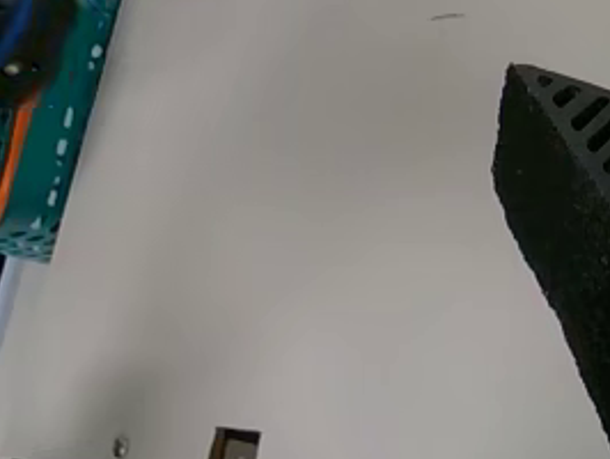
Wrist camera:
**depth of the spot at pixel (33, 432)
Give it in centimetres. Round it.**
About 68 cm.

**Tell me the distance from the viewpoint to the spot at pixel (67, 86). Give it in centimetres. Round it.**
Estimated at 76 cm.

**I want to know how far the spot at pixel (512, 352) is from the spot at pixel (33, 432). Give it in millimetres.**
It's about 397 mm.

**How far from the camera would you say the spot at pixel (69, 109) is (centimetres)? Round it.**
I'd say 76 cm.

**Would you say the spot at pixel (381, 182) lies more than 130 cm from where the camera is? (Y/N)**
N

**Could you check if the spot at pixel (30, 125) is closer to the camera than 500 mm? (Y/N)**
N

